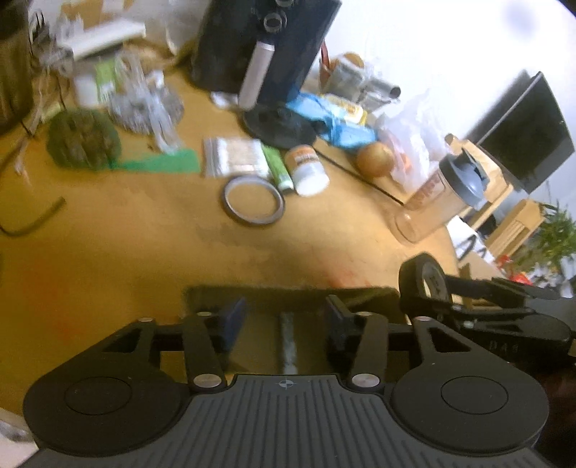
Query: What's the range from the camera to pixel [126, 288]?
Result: 0.211 metres
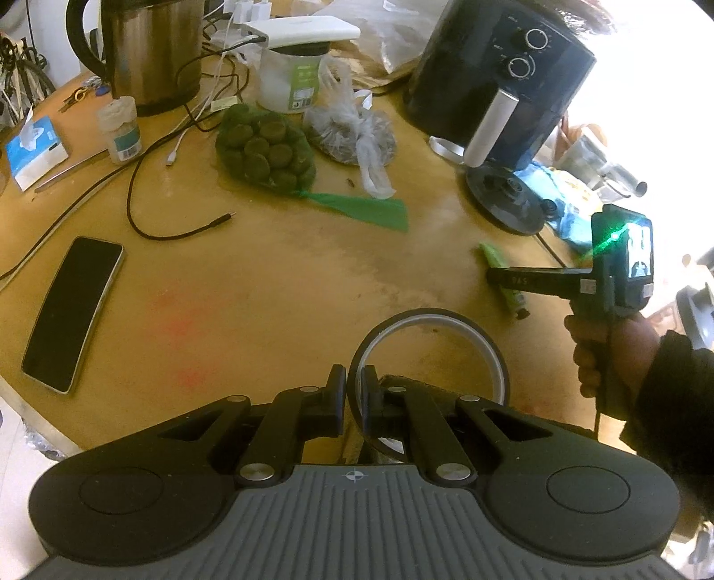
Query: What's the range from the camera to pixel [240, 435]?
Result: 0.075 metres
